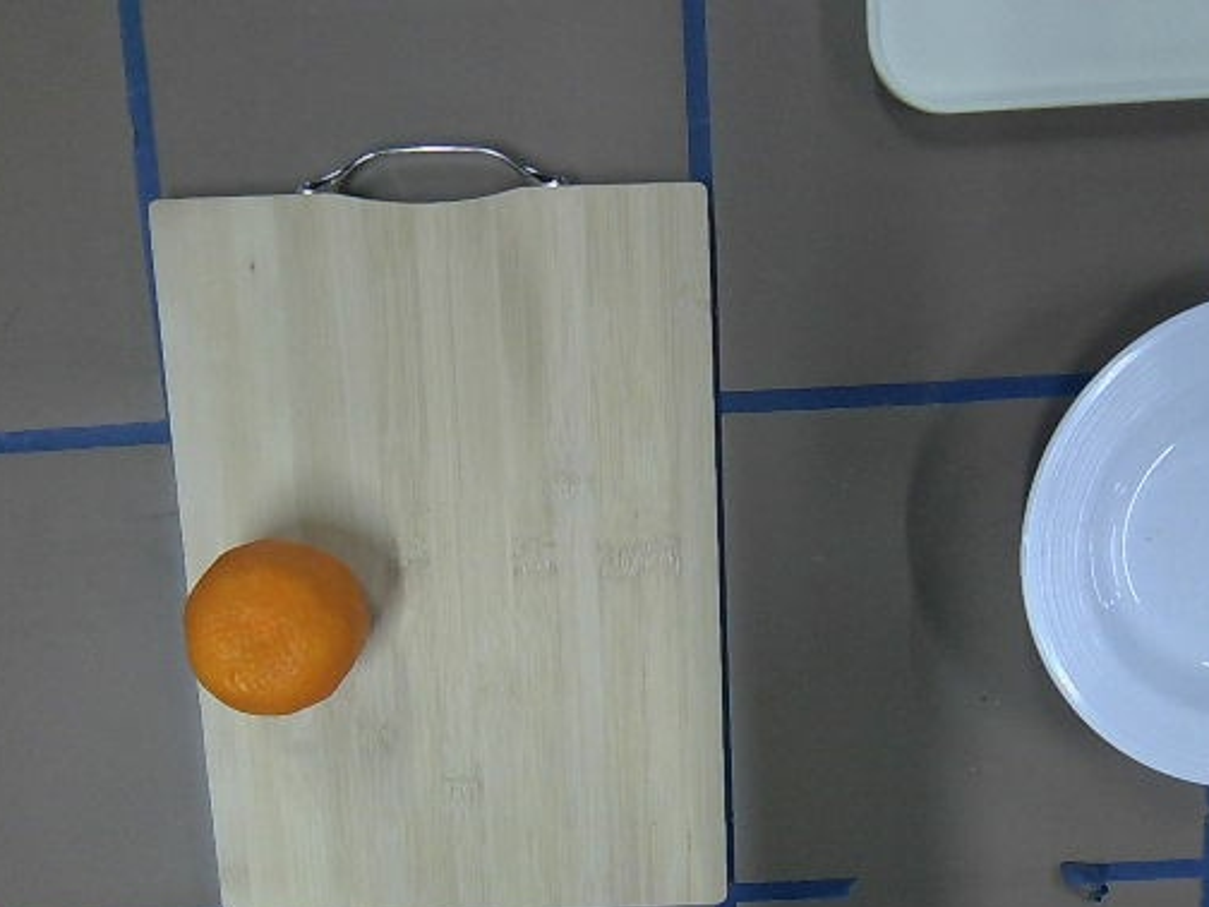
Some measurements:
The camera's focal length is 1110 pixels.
To get the orange seen at (277, 617) to the horizontal middle of the wrist-camera image, which way does it need to be moved sideways?
right
Is the orange seen at (277, 617) wider than a width of 0.036 m?
Yes.
